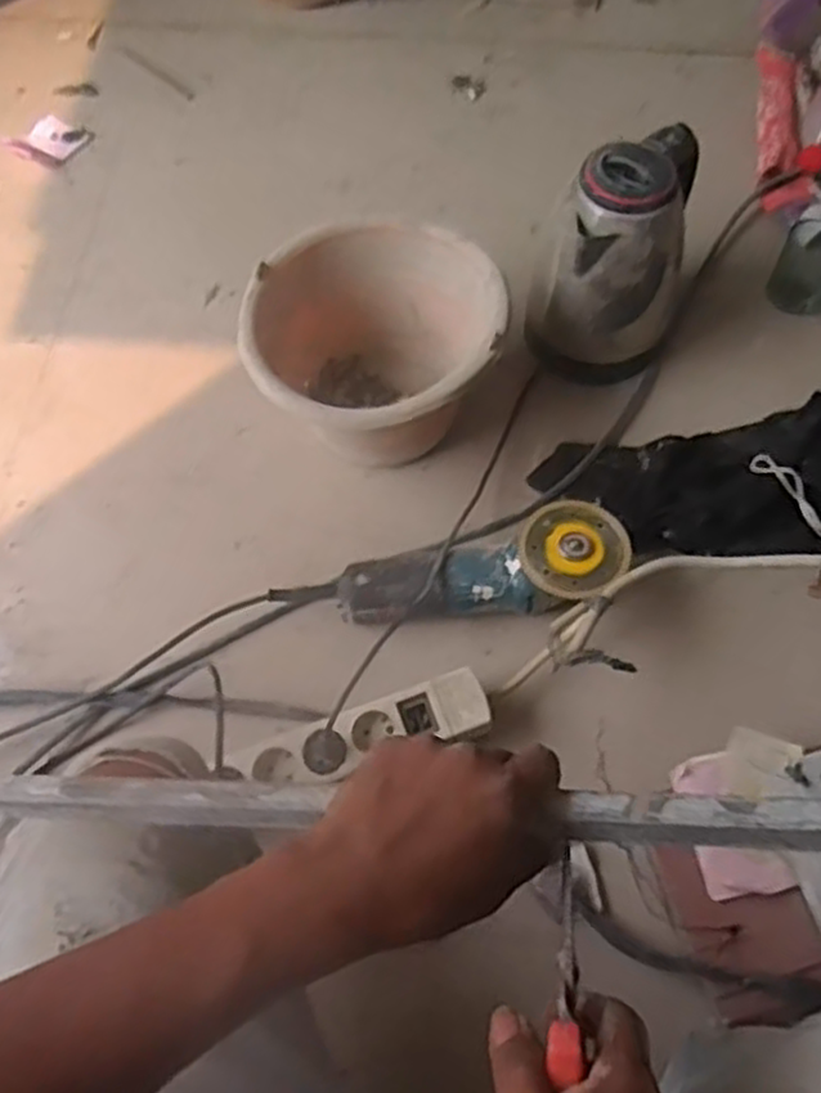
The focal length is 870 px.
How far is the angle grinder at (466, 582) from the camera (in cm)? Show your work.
Endpoints: (282, 600), (595, 504)
True span ≈ 31.1 cm
Span in pixels = √((595 − 282)² + (600 − 504)²) = 327 px
Depth = focal length × true span ÷ span in pixels = 870 × 31.1 ÷ 327 = 82.7 cm
